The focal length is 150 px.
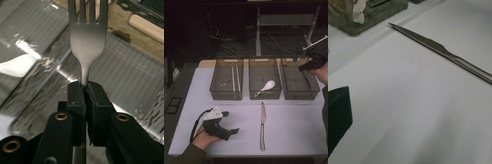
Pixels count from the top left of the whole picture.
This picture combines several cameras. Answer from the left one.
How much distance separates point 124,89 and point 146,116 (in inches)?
2.23

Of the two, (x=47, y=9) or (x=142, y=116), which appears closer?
(x=142, y=116)

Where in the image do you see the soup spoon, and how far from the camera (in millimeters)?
(3,67), 256 millimeters

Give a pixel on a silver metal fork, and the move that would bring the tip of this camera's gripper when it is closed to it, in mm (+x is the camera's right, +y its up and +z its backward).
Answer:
(87,37), offset (5, 32, 27)

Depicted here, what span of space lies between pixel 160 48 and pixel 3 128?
30.6 centimetres

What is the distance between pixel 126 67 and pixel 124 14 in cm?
9.5

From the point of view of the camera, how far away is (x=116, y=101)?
0.865 ft

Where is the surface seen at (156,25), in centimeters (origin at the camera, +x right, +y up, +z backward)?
(12.1, 9.3, -25.5)

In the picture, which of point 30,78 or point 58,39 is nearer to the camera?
point 30,78

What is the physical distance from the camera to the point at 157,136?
0.639ft

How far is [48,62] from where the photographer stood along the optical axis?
0.275 m

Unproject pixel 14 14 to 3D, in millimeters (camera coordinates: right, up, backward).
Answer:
(-144, 144, -304)

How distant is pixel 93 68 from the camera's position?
0.915 ft

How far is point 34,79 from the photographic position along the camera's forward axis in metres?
0.263

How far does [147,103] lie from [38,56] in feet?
0.703

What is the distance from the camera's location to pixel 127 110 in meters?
0.261

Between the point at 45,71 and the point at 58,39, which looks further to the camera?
the point at 58,39

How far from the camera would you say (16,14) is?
0.998 feet

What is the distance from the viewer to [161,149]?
0.053 m
